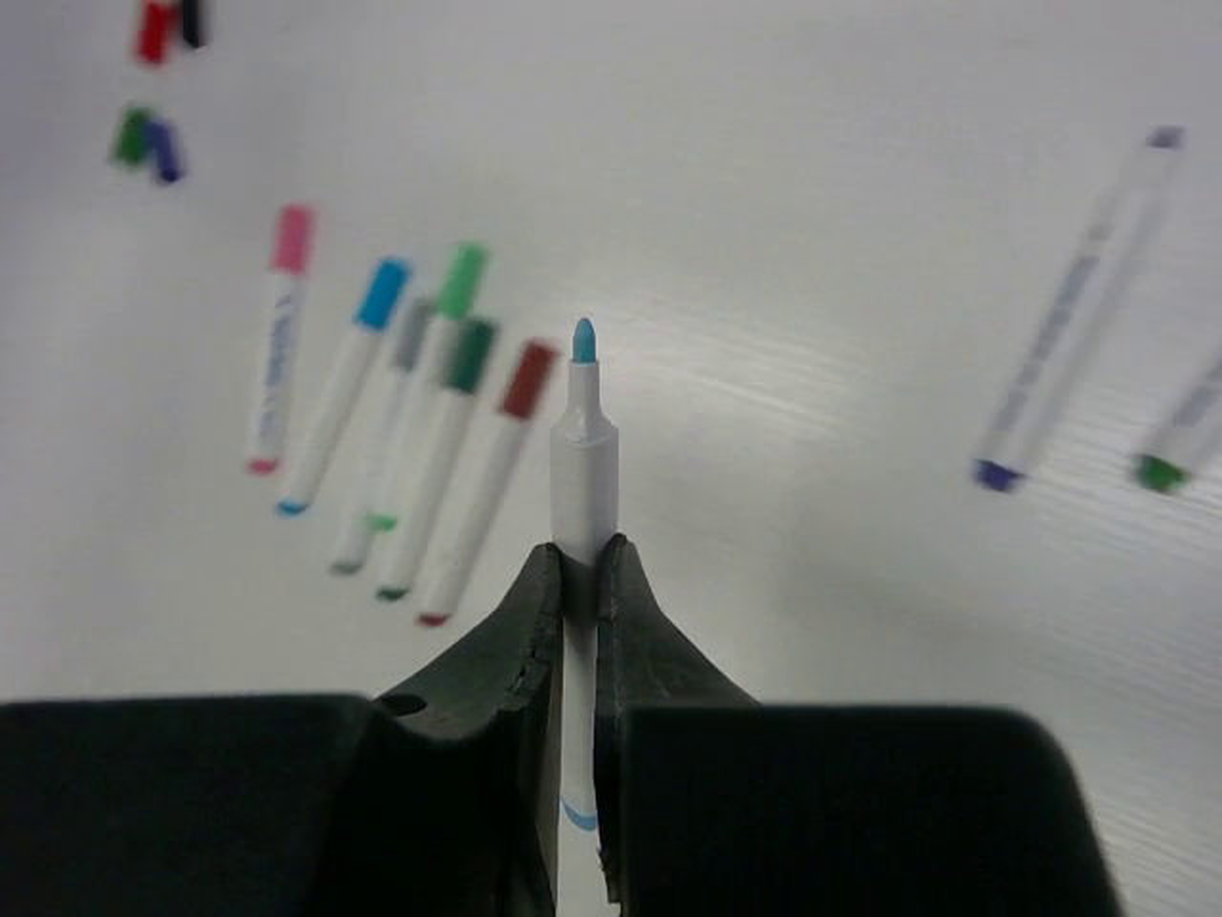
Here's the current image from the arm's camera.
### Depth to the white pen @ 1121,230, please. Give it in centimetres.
21.6 centimetres.

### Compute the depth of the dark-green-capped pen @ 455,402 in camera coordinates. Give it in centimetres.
30.3 centimetres.

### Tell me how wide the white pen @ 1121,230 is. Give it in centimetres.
1.4 centimetres.

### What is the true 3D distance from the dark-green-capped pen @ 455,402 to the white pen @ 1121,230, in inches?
9.1 inches.

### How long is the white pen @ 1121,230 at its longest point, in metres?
0.113 metres.

